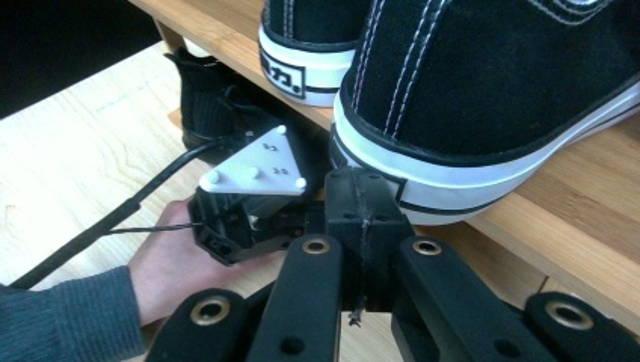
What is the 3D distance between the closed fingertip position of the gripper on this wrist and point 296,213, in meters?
0.15

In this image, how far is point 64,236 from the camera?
0.34 metres

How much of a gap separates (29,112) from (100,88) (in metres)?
0.09

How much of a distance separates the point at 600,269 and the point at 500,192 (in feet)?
0.14

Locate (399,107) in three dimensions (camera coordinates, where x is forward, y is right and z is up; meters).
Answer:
(0.114, 0.028, 0.025)

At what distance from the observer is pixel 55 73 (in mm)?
619

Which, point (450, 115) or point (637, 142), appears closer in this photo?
point (450, 115)

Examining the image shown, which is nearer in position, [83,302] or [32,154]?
[83,302]

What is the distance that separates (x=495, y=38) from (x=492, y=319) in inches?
2.91

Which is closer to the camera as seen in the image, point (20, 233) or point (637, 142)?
point (637, 142)

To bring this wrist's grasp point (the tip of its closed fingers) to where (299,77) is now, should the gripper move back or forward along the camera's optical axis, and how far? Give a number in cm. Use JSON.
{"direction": "forward", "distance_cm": 3.8}

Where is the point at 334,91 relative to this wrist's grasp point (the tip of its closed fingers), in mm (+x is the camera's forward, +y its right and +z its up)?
(42, -2, 49)

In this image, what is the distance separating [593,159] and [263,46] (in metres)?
0.16

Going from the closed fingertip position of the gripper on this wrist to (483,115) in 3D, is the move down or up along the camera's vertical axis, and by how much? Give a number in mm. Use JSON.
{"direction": "up", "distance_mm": 27}

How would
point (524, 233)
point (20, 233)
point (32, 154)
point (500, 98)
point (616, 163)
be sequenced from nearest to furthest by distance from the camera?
1. point (500, 98)
2. point (524, 233)
3. point (616, 163)
4. point (20, 233)
5. point (32, 154)

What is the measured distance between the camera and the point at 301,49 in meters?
0.14

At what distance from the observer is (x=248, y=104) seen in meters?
0.26

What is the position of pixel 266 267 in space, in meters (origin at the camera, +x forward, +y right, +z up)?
(0.317, -0.051, -0.084)

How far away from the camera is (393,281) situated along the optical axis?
0.264 feet

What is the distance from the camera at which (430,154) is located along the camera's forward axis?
0.12 m

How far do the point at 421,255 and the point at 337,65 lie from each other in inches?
4.00

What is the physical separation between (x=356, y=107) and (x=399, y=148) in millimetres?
23

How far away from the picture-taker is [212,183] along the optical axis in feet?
0.57

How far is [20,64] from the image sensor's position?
24.27 inches

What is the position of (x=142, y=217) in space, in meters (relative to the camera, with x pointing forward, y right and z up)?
(0.351, -0.190, -0.040)

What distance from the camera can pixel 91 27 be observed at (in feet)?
2.04

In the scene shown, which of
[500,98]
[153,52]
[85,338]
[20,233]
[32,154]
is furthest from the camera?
[153,52]
